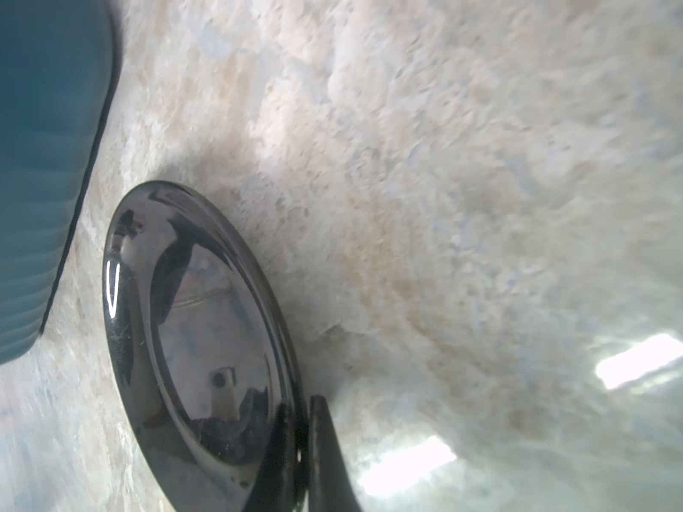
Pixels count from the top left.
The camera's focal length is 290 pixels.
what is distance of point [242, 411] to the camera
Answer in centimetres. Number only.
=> 11.0
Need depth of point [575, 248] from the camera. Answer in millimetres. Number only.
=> 83
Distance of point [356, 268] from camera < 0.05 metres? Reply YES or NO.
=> NO
